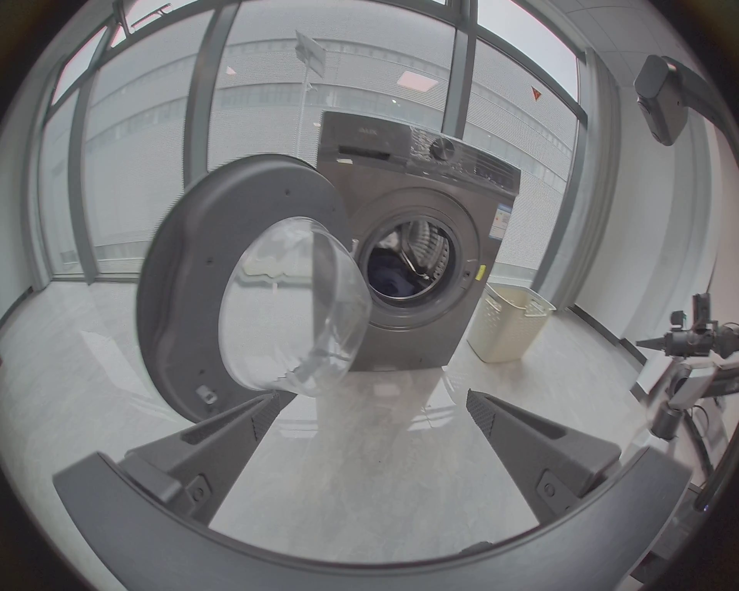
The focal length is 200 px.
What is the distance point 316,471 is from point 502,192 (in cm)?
95.7

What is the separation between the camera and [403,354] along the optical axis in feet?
2.477

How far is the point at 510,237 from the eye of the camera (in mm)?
1425

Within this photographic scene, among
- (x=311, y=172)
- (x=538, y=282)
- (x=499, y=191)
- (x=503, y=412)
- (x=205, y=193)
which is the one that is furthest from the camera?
(x=538, y=282)

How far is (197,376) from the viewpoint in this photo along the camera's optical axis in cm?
16.5

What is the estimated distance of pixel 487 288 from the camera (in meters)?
0.877

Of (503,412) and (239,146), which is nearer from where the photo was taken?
(503,412)

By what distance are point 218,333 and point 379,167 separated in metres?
0.455

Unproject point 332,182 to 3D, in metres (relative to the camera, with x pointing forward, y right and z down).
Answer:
(0.428, -0.085, -0.264)

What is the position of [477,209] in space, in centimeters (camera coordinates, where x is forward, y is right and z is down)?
(50.0, 30.7, -24.3)

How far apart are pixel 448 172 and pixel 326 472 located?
0.867 m

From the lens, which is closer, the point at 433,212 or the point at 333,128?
the point at 333,128

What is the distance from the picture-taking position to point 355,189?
44.3cm

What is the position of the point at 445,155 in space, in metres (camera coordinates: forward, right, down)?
(0.407, 0.187, -0.341)

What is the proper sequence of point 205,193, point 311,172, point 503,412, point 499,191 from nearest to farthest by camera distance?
1. point 503,412
2. point 205,193
3. point 311,172
4. point 499,191

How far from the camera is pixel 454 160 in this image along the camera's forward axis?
42.1 centimetres

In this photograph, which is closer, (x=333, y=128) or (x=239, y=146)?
(x=333, y=128)

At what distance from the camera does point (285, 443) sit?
48.8 centimetres

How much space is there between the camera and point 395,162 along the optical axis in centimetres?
41.4

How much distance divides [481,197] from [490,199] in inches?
1.35

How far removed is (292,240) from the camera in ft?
0.812

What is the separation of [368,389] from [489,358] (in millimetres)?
631

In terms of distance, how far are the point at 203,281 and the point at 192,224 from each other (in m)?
0.053
